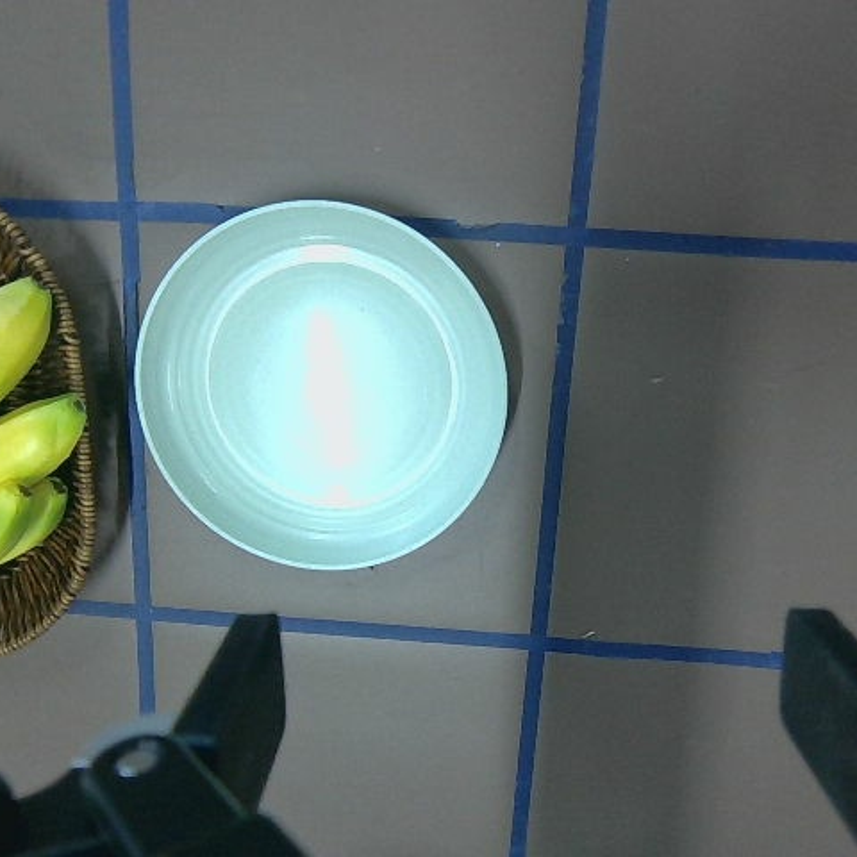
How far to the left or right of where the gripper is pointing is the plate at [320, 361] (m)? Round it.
left 0.10 m
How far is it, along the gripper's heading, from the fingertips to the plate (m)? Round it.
0.30 m
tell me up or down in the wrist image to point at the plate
up
